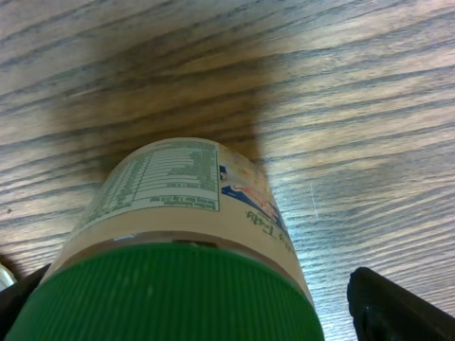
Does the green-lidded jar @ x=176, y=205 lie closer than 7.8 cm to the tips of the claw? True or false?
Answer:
True
